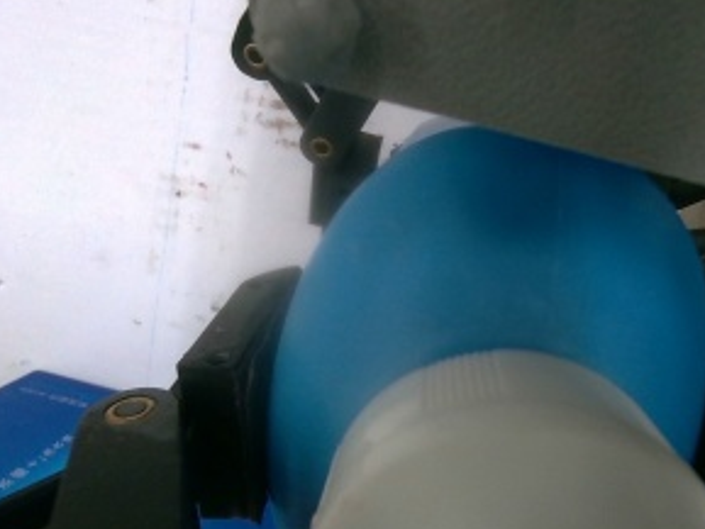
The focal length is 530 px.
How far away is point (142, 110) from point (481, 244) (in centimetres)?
31.8

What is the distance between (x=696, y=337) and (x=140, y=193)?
33.8 centimetres

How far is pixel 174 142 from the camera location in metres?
0.335

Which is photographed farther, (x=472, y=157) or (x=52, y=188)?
(x=52, y=188)

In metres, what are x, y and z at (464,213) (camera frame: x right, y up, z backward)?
(0.014, 0.007, -0.067)

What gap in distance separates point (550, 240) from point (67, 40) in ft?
1.174

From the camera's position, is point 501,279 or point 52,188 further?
point 52,188

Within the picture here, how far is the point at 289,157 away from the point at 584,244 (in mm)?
275

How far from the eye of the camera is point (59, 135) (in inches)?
13.69

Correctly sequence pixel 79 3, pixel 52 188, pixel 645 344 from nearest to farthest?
pixel 645 344 → pixel 79 3 → pixel 52 188

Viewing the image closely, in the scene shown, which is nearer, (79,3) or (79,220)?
(79,3)

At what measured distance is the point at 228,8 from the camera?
0.311 m

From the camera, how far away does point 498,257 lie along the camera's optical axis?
65mm

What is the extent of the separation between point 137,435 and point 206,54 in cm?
29.9

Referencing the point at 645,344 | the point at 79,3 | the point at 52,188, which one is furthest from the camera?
the point at 52,188

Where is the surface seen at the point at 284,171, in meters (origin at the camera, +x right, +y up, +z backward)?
(-0.041, 0.056, -0.327)

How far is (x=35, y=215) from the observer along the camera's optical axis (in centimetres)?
36.4

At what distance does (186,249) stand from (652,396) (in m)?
0.323

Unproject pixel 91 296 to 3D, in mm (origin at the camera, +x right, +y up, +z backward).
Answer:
(-175, -22, -371)

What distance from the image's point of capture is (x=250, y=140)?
326 mm

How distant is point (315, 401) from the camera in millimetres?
71

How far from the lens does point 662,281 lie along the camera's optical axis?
0.213 ft

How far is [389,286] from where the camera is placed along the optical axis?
6.7 centimetres
